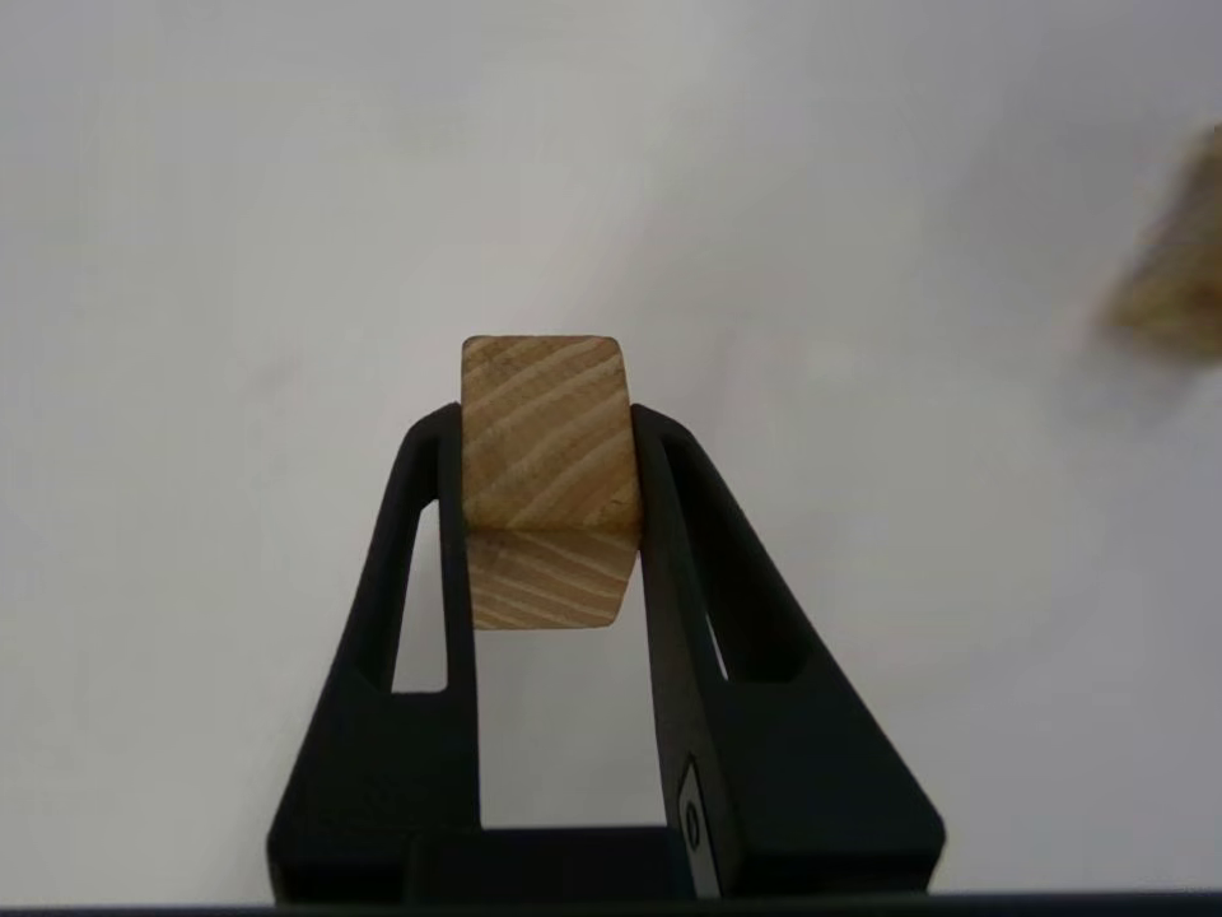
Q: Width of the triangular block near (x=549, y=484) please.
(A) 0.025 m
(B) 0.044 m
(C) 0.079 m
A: A
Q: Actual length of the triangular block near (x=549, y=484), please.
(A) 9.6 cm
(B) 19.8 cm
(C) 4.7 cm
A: C
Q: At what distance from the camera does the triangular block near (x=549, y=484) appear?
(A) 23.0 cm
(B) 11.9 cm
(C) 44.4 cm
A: B
